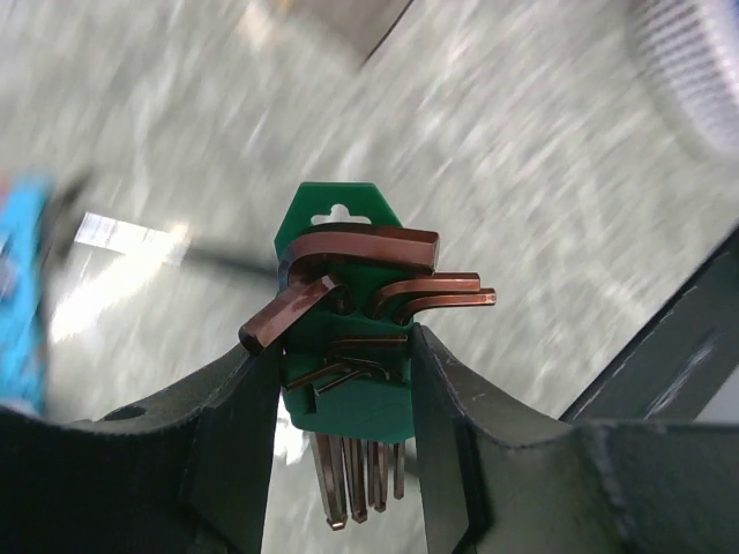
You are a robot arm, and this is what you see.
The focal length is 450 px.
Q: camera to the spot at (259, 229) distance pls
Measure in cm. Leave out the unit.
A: 33.1
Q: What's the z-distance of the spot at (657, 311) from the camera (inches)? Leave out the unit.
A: 18.3
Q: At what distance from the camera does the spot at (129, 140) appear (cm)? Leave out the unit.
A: 30.1
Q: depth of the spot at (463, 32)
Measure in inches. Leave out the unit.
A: 14.9
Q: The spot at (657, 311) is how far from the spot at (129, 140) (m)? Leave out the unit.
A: 0.504
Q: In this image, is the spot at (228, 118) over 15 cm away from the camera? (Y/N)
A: Y
